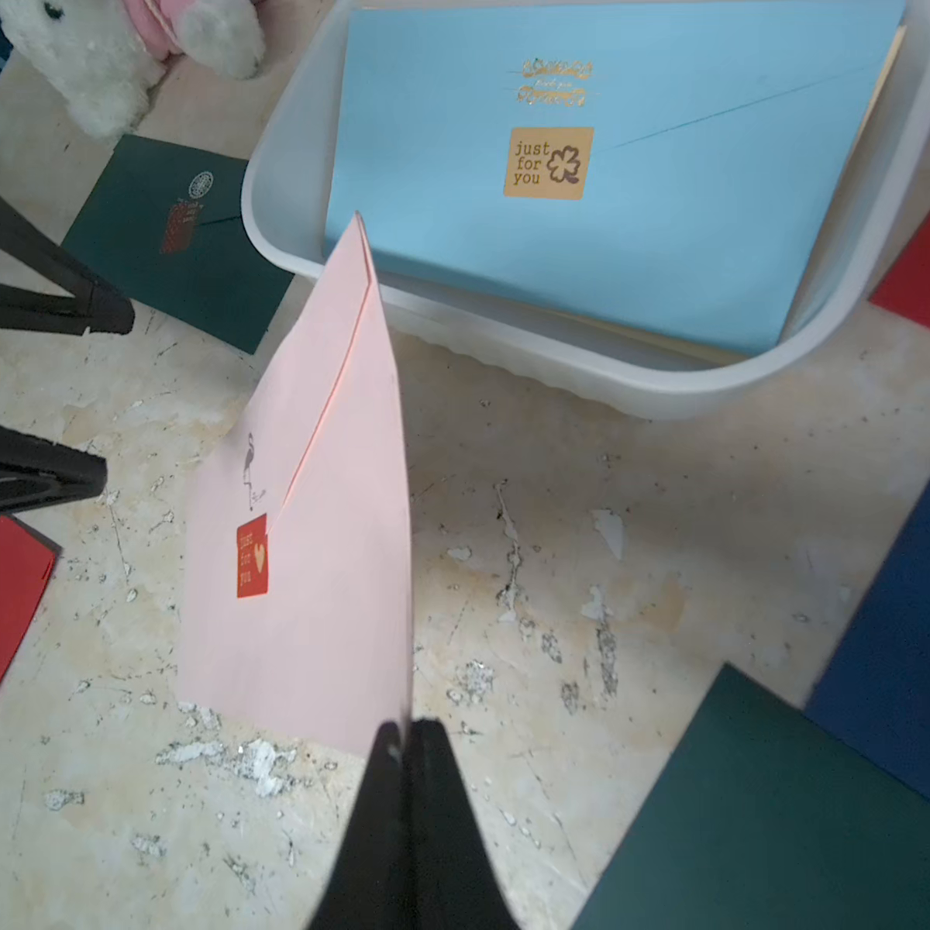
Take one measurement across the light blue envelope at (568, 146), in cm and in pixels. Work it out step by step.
Physical size ≈ 21.2 cm
Edges: (340, 120), (838, 178)
Apparent size = √((838 - 340)² + (178 - 120)²) = 501 px
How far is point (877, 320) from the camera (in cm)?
19.8
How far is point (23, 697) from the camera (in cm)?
30.0
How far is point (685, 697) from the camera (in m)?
0.19
